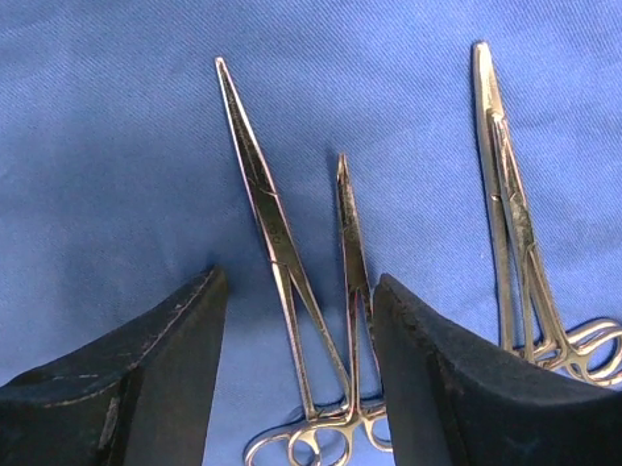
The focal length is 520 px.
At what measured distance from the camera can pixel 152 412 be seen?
0.269 feet

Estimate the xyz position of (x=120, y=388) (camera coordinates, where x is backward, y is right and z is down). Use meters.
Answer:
(-0.069, -0.025, 0.021)

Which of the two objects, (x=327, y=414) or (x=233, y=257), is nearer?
(x=233, y=257)

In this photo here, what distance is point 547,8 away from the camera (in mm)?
119

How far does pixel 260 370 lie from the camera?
0.166 meters

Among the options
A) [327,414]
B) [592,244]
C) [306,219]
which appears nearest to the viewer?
[306,219]

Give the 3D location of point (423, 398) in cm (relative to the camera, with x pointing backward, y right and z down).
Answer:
(-8.7, 1.9, 2.7)

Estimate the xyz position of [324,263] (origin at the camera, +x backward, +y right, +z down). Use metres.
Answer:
(-0.149, 0.004, 0.009)

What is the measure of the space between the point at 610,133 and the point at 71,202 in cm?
14.2

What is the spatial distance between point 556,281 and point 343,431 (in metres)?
0.089

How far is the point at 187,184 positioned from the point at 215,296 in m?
0.030

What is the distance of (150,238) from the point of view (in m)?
0.134

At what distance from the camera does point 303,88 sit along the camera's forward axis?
0.120 metres

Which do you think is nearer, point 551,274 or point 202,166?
point 202,166

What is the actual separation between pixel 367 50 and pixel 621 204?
92 millimetres

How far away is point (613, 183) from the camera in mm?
148

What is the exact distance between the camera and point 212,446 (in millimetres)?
182

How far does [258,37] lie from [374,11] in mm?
27

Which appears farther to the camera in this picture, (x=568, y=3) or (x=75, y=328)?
(x=75, y=328)

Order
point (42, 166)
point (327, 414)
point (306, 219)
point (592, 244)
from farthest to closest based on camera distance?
1. point (327, 414)
2. point (592, 244)
3. point (306, 219)
4. point (42, 166)

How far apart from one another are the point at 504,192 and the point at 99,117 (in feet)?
0.343

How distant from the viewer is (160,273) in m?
0.140

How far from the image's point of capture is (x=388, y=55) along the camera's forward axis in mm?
119
